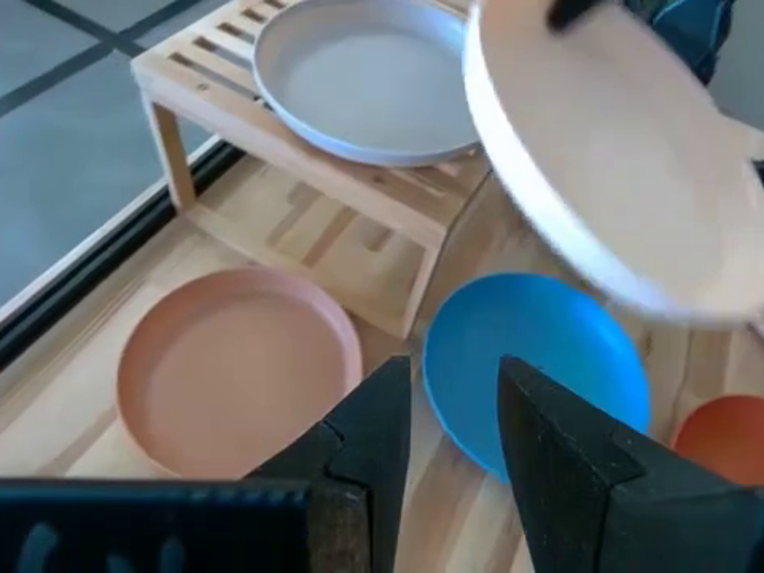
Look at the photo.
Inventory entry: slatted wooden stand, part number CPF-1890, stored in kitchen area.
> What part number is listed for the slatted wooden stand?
CPF-1890
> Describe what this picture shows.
A wrist or gripper camera view shows dark gripper fingers over a wooden surface with a pink plate, a blue plate and part of an orange dish, while a grey plate sits on a small slatted wooden rack and a pale, blurry plate is in view at the upper right.
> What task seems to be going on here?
Sorting or arranging plates
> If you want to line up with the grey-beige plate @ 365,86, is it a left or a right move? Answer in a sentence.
I'd say left.
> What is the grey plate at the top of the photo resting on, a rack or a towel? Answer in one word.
Rack
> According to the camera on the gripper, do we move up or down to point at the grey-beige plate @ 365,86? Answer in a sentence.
Move the hand up.
